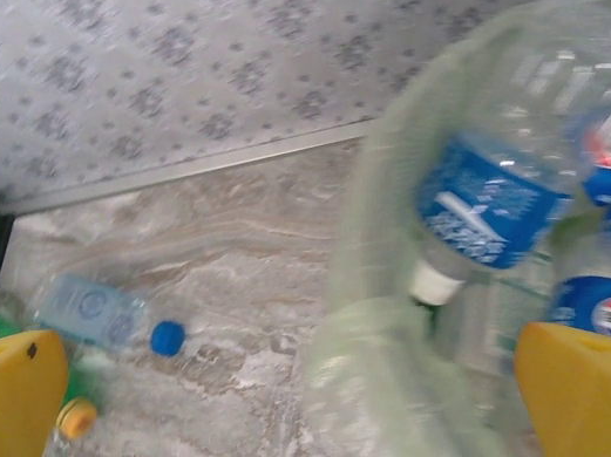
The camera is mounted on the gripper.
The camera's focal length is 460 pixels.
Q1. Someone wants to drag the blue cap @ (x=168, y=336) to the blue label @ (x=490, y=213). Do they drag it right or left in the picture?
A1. right

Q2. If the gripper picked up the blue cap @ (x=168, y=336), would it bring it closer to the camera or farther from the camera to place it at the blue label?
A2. closer

